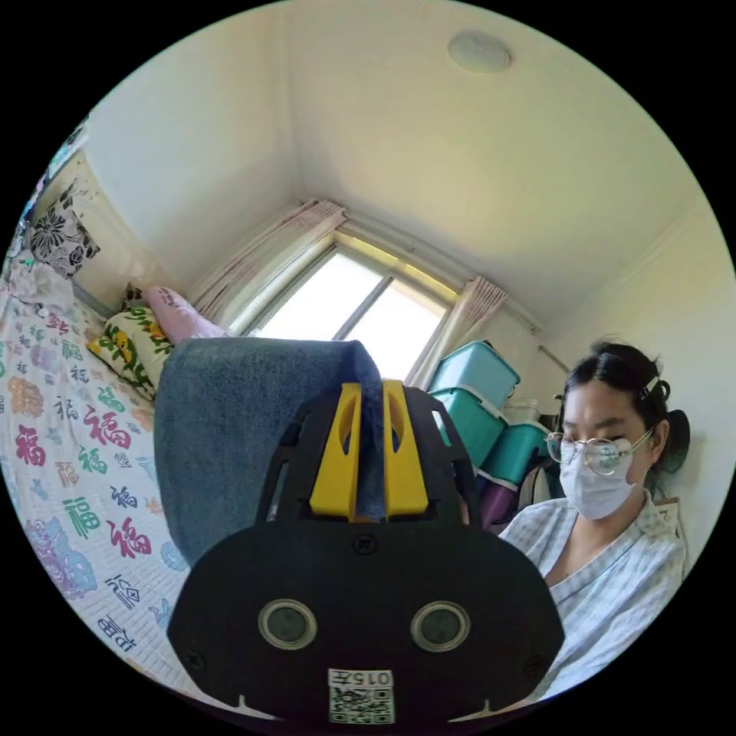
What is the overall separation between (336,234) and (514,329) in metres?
2.028

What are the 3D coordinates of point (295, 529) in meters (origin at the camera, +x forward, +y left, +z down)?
(0.048, 0.021, 0.043)

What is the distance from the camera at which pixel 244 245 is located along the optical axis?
5.607ft

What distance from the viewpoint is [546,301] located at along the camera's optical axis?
1.490 meters

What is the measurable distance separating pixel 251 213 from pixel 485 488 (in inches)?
119.04

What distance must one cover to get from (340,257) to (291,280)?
576 millimetres

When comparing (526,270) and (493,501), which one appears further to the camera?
(526,270)

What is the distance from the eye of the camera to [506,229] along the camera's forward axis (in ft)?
3.992

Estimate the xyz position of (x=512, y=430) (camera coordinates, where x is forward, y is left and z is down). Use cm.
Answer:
(97.0, -74.3, 29.4)

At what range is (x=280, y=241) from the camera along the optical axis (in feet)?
5.538

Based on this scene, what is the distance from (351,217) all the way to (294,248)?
761mm

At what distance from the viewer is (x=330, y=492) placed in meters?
0.065

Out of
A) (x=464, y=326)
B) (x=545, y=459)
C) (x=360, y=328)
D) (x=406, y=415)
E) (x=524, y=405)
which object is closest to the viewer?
(x=406, y=415)

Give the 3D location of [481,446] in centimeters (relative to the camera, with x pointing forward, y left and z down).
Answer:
(93.2, -53.1, 34.9)

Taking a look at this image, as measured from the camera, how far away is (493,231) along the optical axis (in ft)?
4.281

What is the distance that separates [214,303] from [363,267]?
146.3 cm

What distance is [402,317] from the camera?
6.284 feet

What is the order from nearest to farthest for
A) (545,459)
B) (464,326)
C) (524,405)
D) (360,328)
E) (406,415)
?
(406,415)
(545,459)
(524,405)
(464,326)
(360,328)

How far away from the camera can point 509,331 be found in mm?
1722

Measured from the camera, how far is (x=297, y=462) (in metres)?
0.073

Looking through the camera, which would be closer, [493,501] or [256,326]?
[493,501]

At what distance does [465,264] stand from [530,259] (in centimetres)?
61.9
